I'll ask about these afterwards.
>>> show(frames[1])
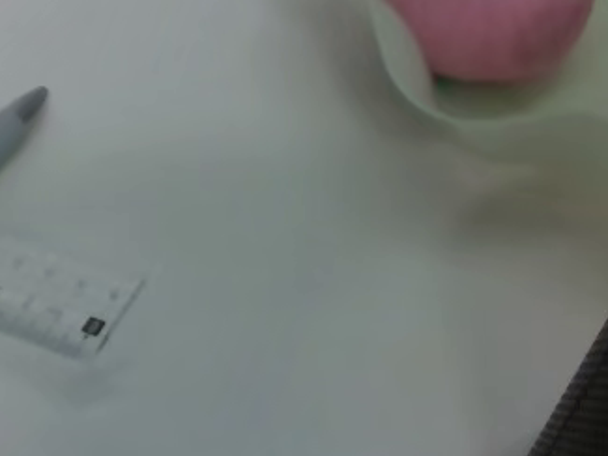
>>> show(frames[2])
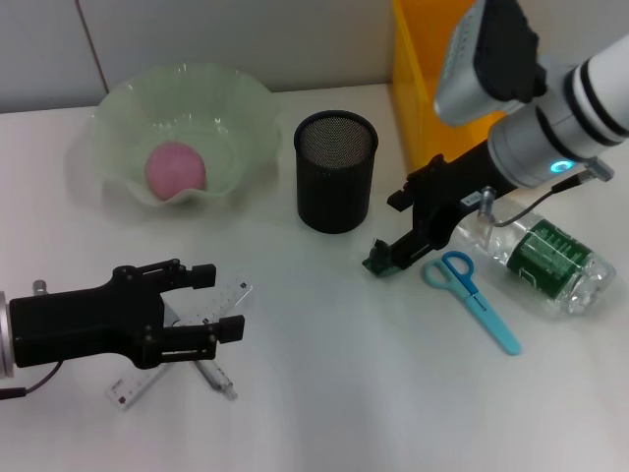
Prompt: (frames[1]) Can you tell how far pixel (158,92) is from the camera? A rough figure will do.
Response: 14 inches

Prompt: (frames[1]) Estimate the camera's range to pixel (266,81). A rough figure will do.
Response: 14 inches

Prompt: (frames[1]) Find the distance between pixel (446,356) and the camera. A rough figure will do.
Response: 12 inches

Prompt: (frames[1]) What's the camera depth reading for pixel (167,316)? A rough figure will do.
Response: 12 inches

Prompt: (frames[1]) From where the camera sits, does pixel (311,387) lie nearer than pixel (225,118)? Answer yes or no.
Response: yes

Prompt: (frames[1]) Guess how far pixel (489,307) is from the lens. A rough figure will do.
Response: 13 inches

